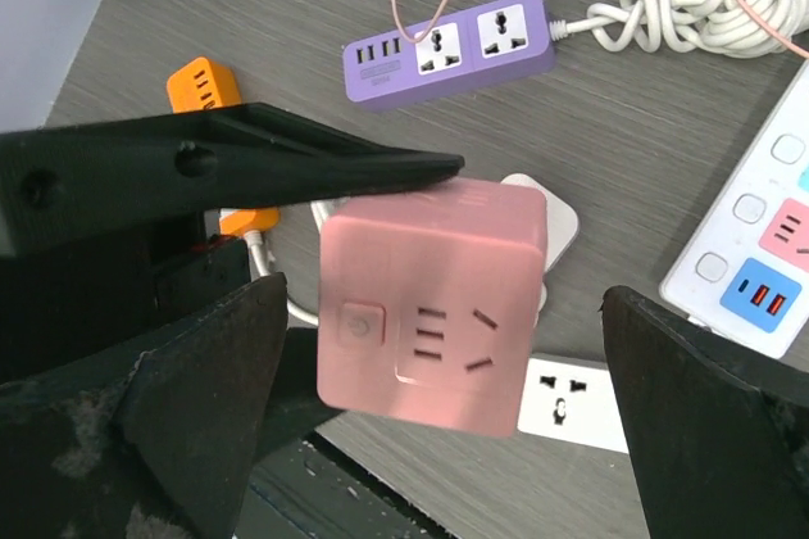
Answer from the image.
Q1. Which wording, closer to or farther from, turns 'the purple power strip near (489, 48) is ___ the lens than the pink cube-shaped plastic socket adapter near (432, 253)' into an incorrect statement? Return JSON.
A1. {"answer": "closer to"}

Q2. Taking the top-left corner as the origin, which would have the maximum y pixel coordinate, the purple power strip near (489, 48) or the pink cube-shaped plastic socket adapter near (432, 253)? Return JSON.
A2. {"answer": "the pink cube-shaped plastic socket adapter"}

